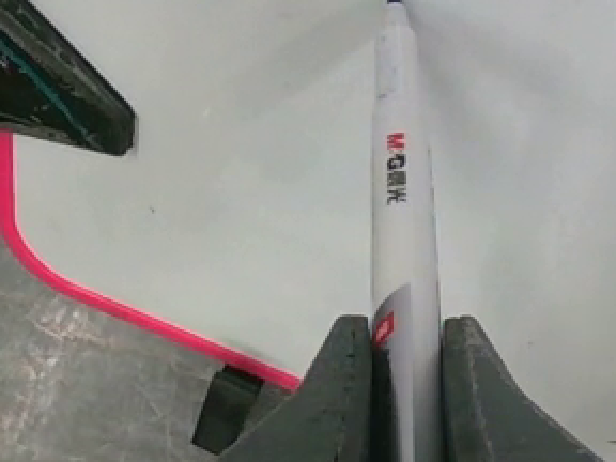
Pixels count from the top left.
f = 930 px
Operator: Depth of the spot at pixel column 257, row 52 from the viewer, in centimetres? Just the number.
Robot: 20.8
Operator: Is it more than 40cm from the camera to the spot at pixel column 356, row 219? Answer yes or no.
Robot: No.
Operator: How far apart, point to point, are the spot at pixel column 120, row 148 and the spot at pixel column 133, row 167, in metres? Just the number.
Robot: 0.010
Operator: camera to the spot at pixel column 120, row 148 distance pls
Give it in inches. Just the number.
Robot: 9.3
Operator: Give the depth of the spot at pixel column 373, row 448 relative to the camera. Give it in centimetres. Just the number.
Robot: 11.3
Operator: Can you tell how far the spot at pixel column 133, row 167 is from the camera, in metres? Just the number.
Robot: 0.246
